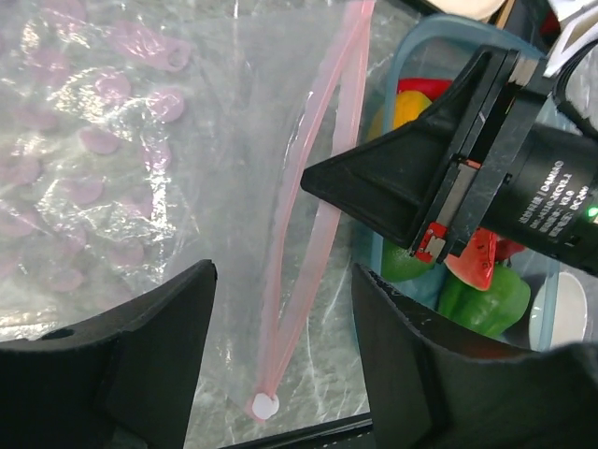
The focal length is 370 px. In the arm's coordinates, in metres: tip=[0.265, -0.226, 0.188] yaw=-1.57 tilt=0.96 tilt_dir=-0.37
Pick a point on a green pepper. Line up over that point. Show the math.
Green pepper: at (487, 312)
Where the gripper would land: (193, 245)
Offset right in the picture ≈ 0.279 m
Offset up in the picture ≈ -0.070 m
Picture right, in the arm's axes = (cos(yaw), sin(yaw)) = (cos(-1.57), sin(-1.57)) = (0.001, -1.000)
Picture up, in the arm's axes = (-sin(yaw), cos(yaw)) = (1.000, 0.001)
Move = offset right × picture right + offset up × picture up = 0.279 × (0.001, -1.000) + (-0.070) × (1.000, 0.001) = (-0.070, -0.279) m
New position = tip + move = (0.265, -0.226) + (-0.070, -0.279) = (0.195, -0.505) m
Distance to move = √((-0.070)² + (-0.279)²) = 0.288 m
Lined up before the move (within 0.02 m)? 0.288 ≥ 0.02, so no
